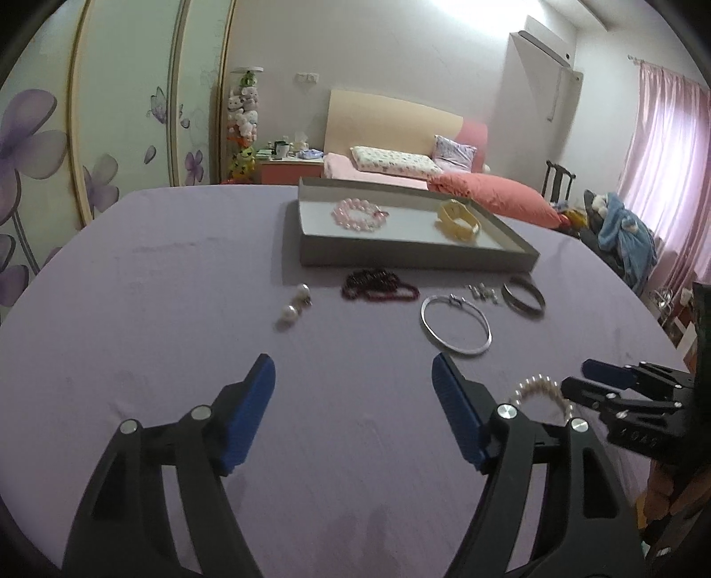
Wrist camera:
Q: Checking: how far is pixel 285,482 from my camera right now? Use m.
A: 0.12 metres.
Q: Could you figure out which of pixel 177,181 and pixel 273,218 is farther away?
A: Pixel 177,181.
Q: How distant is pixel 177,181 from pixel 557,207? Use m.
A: 3.03 metres.
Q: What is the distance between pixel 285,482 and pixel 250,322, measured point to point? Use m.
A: 0.12 metres.
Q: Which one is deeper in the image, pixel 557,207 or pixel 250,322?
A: Pixel 557,207.
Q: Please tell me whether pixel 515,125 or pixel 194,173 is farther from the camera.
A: Pixel 515,125.
